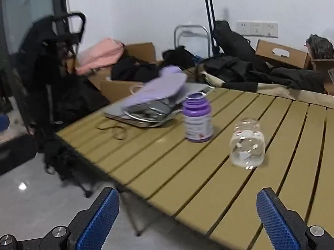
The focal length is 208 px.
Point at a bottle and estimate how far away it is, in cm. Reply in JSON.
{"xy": [198, 118], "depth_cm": 42.5}
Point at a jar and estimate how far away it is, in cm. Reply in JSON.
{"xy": [247, 142], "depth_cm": 34.0}
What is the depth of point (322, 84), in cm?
56.1
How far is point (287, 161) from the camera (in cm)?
36.4
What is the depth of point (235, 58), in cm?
87.9
